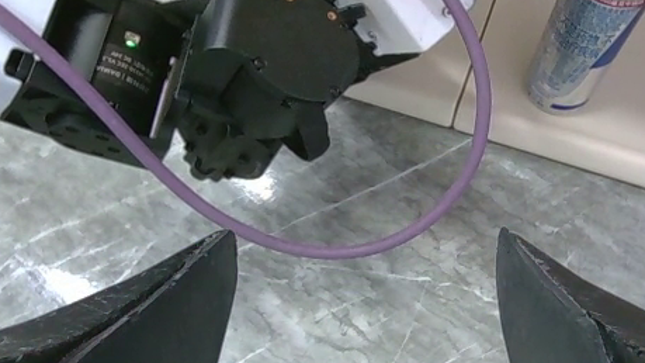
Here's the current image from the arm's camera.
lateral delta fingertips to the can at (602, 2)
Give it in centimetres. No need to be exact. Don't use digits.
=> right: thirteen centimetres
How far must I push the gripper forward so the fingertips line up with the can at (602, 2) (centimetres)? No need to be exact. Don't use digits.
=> twenty centimetres
